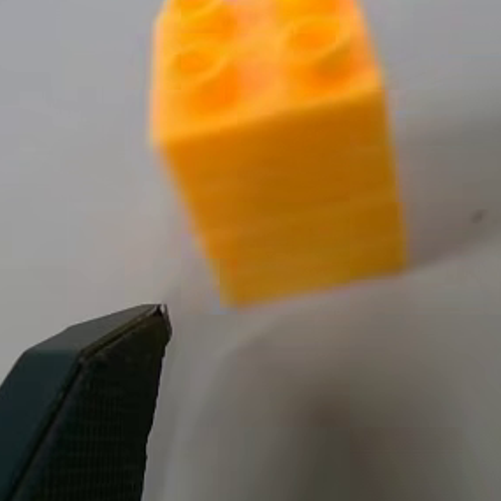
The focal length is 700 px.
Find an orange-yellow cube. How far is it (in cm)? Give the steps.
Location: (269, 120)
Opposite edges: (162, 156), (385, 108)
Size in the image = √((385 - 162)² + (156 - 108)²) = 228 px
Real size ≈ 3.1 cm
Distance = focal length · real size / size in the image = 700 · 3.1 / 228 = 9.5 cm
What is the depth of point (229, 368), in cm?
11.3
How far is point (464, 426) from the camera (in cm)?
10.1
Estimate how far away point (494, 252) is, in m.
0.121
